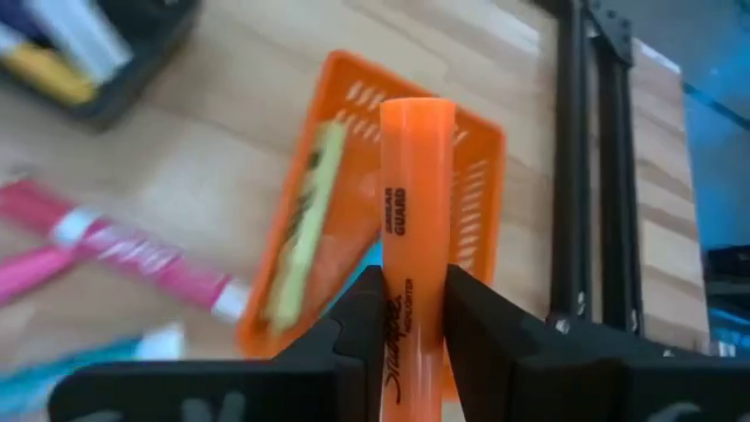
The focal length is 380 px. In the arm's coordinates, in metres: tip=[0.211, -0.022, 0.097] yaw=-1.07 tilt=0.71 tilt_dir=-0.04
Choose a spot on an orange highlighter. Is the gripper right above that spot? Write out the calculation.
Orange highlighter: at (409, 199)
Going straight down, the gripper lands at: (310, 291)
Gap right in the picture ~ -0.013 m, after correcting for the viewing angle (in raw pixels, the point is right of the landing spot)
Gap up in the picture ~ 0.016 m
Picture right, in the arm's axes = (cos(yaw), sin(yaw)) = (cos(-1.07), sin(-1.07)) = (0.480, -0.877)
Picture up, in the arm's axes = (-sin(yaw), cos(yaw)) = (0.877, 0.480)
Move = gap right * picture right + gap up * picture up = -0.013 * (0.480, -0.877) + 0.016 * (0.877, 0.480) = (0.008, 0.019) m
New position = tip + move = (0.211, -0.022) + (0.008, 0.019) = (0.219, -0.003) m
Distance to move = sqrt(0.008**2 + 0.019**2) = 0.021 m
Lined up (within 0.02 m)? 0.021 >= 0.02, so no
